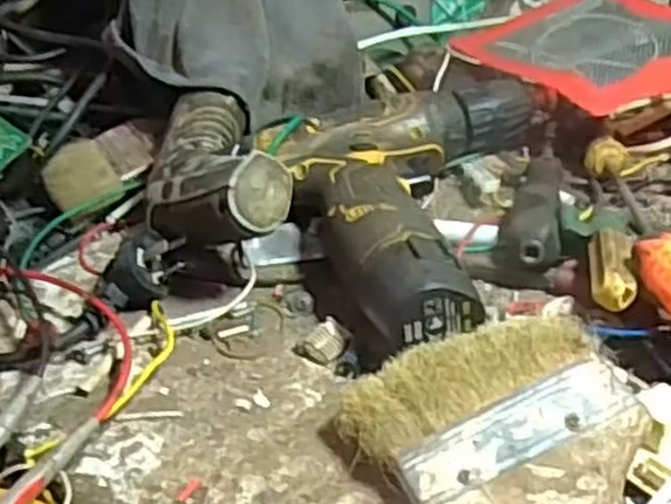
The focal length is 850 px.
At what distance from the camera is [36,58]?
0.641m

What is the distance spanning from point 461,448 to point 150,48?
0.330m

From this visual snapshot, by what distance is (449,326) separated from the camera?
0.368 m

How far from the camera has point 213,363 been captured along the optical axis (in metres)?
0.400

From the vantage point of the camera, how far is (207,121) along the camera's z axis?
494 millimetres

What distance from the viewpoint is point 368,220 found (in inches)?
15.82

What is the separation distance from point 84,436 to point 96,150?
9.78 inches

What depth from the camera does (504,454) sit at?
1.030ft

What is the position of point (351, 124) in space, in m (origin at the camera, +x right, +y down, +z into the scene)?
(0.009, -0.072, 0.484)

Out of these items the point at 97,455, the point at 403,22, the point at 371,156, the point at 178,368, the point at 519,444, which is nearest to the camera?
the point at 519,444

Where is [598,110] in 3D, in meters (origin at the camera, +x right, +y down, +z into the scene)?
(0.149, -0.080, 0.491)

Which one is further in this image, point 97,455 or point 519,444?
point 97,455

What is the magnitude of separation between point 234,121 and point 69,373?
7.29 inches

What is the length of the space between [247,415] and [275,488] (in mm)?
42

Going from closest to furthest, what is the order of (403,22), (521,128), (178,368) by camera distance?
(178,368)
(521,128)
(403,22)

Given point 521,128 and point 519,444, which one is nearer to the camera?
point 519,444

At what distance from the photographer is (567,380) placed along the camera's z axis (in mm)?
329

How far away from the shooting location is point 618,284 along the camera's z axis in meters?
0.368

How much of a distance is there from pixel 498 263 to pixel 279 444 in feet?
0.508

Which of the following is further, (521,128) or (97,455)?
(521,128)

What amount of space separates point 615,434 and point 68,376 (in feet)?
0.802

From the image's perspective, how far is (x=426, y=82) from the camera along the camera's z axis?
0.560 meters

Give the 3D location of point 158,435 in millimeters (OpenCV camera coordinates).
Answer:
(-76, 79, 365)
